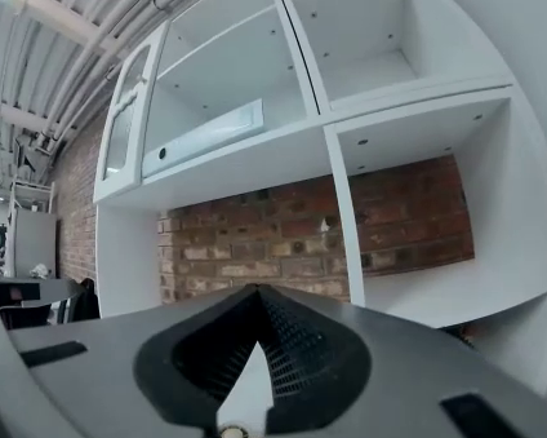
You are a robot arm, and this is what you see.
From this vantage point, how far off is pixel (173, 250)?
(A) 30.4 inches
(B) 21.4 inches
A
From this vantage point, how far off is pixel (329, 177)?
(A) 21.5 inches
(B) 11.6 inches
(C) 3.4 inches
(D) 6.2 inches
A
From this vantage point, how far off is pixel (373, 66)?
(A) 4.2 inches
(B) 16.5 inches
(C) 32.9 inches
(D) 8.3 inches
B
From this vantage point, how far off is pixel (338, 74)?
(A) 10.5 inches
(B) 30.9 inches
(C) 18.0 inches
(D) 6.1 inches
C
